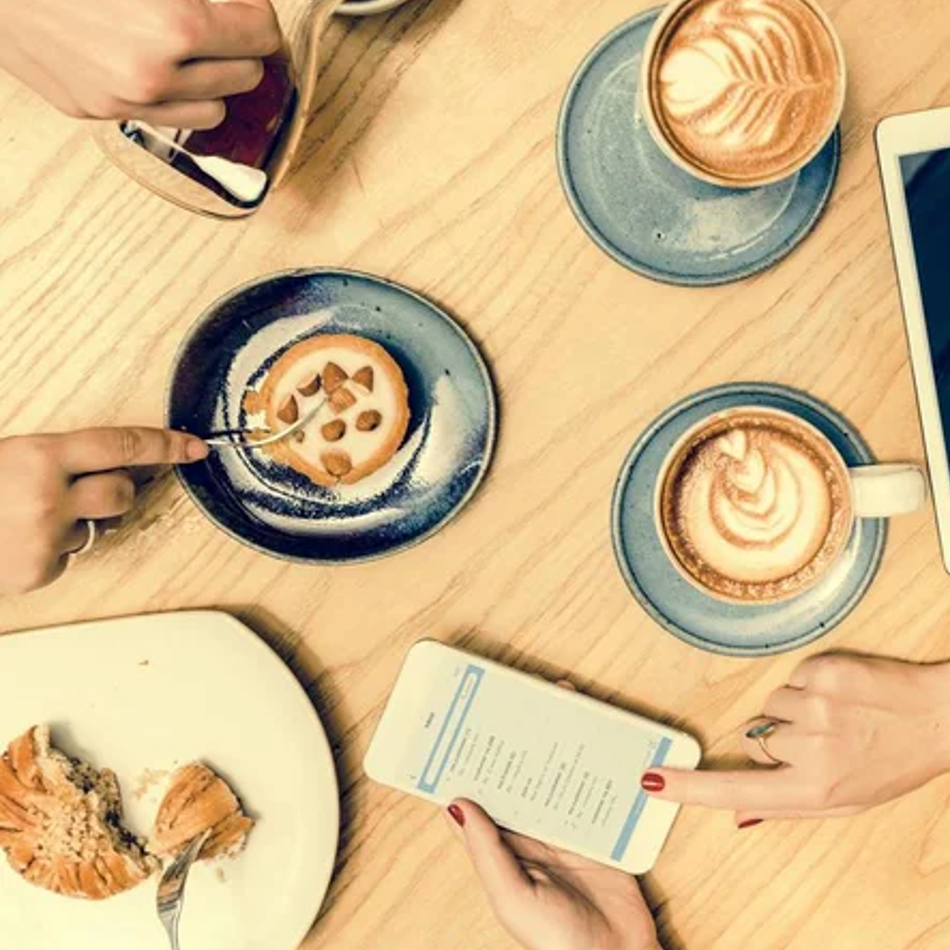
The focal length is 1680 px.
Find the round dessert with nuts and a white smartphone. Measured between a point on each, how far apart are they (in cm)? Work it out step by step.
Round dessert with nuts: at (344, 408), depth ~ 74.1 cm
White smartphone: at (528, 753), depth ~ 76.7 cm
Difference in the image plane ~ 17.7 cm
Depth difference = 76.7 - 74.1 = 2.6 cm
Total distance = sqrt(difference in the image plane**2 + depth difference**2) = sqrt(17.7**2 + 2.6**2) = 17.9 cm
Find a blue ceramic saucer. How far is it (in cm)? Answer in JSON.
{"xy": [290, 494], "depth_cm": 75.6}
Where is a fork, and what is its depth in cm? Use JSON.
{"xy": [251, 432], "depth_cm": 74.9}
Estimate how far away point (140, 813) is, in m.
0.749
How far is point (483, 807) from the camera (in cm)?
76.5
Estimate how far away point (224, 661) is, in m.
0.744
